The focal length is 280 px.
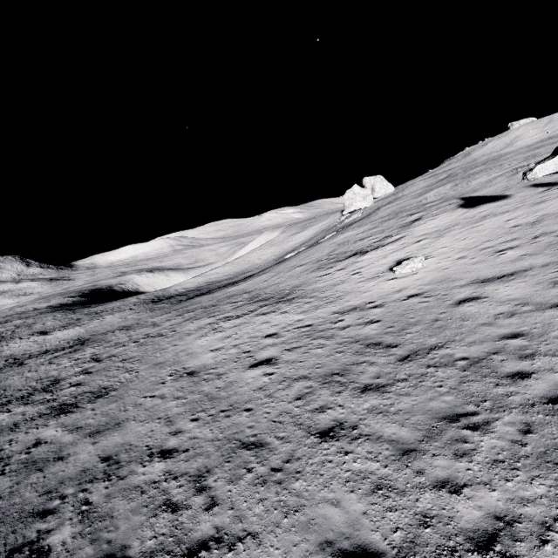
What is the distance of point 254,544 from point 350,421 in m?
3.87

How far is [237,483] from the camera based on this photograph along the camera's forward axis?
7664mm

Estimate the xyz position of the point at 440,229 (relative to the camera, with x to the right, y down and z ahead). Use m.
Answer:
(13.01, -3.96, 22.44)

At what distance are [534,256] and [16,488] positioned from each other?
78.6 feet

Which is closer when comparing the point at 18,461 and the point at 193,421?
the point at 193,421

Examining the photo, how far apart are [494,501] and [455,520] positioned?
844 mm

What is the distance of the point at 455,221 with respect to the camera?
22.7 meters

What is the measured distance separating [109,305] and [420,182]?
7554 cm

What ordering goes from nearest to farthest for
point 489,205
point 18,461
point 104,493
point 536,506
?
point 536,506
point 104,493
point 18,461
point 489,205

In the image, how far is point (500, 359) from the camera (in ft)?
28.3

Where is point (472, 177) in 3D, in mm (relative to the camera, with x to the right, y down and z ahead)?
(24857, -13015, 35750)

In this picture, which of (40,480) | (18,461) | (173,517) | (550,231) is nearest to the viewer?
(173,517)

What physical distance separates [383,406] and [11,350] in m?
55.9

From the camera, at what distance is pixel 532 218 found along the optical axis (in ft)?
56.4

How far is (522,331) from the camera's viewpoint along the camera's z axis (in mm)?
9344

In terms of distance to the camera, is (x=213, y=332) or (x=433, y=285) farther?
(x=213, y=332)

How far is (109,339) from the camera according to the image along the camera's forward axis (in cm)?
3131

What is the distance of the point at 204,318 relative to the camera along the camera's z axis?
2652 centimetres

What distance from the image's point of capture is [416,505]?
5.74 metres

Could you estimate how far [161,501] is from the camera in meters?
7.89

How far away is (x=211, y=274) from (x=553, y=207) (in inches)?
2659

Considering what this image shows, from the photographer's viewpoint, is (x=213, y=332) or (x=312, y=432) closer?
(x=312, y=432)

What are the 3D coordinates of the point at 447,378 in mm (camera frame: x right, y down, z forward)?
(5239, 3100, 8664)
